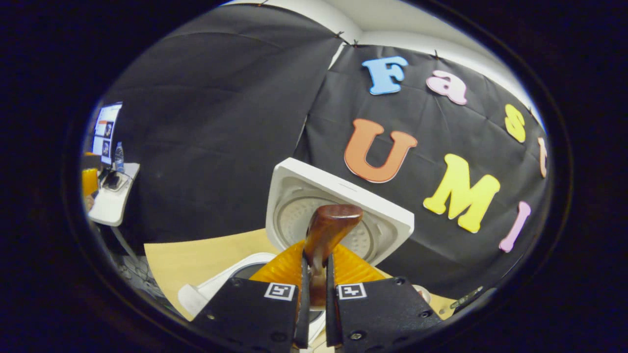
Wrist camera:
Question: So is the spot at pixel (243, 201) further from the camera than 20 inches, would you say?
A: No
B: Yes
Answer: B

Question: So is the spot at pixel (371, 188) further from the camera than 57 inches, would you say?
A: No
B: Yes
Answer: A

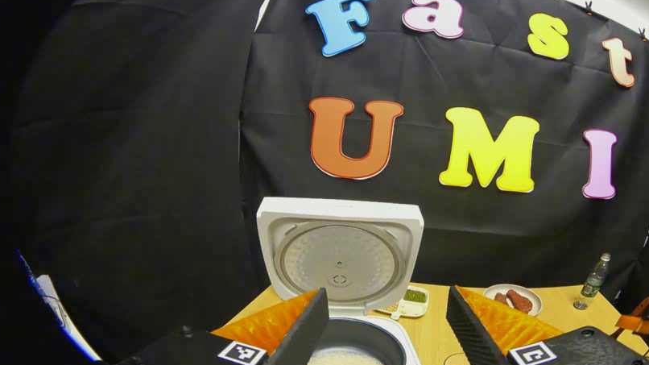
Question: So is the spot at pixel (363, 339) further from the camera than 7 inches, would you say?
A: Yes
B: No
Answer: A

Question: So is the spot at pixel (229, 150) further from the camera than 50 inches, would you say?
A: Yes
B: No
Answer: B

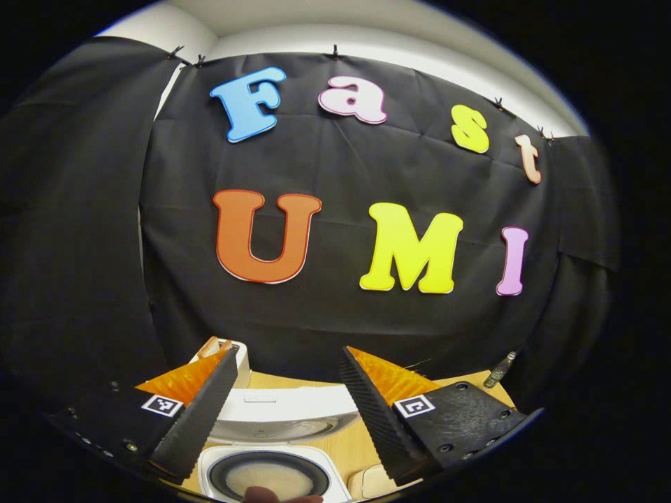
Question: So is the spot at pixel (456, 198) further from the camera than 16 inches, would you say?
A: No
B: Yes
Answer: B

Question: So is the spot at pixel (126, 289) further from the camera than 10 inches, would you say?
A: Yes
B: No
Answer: A

